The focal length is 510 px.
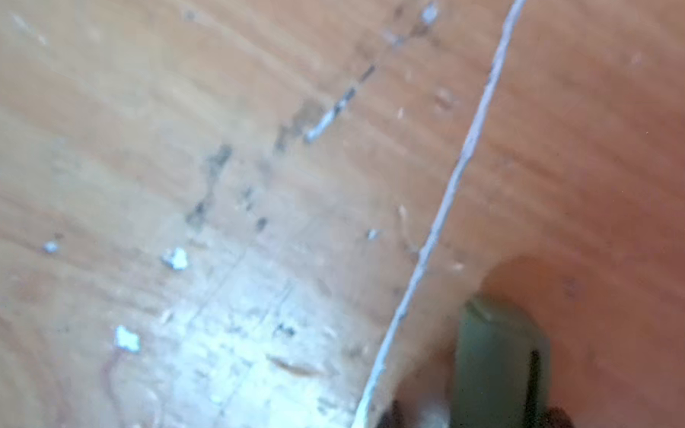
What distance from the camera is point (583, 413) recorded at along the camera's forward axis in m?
0.095

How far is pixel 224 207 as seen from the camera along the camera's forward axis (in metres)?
0.101

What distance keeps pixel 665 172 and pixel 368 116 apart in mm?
53

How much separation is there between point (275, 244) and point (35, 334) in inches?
1.92

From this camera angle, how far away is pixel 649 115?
0.078 meters

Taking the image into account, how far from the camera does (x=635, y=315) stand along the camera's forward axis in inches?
3.45

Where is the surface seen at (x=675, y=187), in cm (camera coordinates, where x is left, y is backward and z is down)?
(-5.9, -8.0, -0.4)

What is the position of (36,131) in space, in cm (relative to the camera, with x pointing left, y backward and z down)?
(5.1, -10.5, -1.4)

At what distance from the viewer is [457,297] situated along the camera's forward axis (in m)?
0.095

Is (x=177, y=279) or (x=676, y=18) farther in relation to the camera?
(x=177, y=279)

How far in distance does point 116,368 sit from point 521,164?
84 mm

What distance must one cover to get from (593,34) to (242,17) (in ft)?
0.195

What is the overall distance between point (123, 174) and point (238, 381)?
0.041 metres

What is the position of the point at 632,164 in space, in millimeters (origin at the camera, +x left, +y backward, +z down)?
(-51, -81, -8)

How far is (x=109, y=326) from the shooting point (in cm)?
11.2

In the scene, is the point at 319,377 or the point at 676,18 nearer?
the point at 676,18

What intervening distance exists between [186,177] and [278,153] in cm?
1.7

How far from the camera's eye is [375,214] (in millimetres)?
94

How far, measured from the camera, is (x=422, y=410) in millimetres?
103

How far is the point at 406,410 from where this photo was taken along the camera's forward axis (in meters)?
0.103
